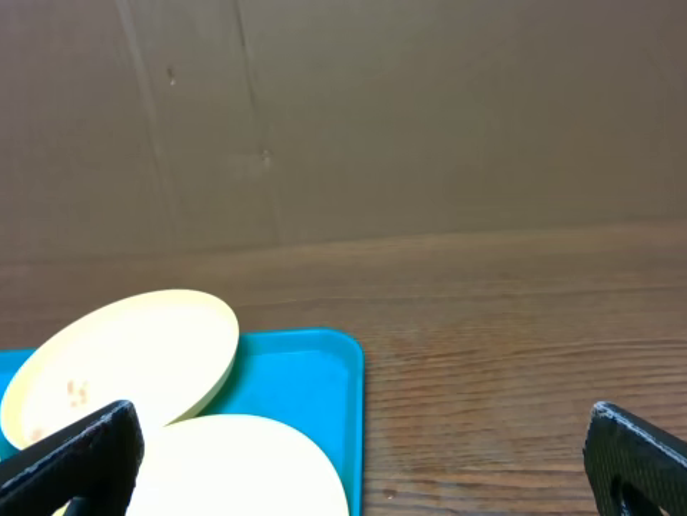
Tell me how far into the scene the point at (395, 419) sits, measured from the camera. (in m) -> Close to 0.334 m.
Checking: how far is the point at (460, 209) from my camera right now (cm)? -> I'd estimate 60.0 cm.
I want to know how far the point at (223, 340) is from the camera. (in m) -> Looks like 0.409 m.
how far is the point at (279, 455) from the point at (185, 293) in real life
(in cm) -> Approximately 21.2 cm.
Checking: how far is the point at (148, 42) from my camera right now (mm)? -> The depth is 557 mm.
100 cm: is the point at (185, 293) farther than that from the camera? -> No.
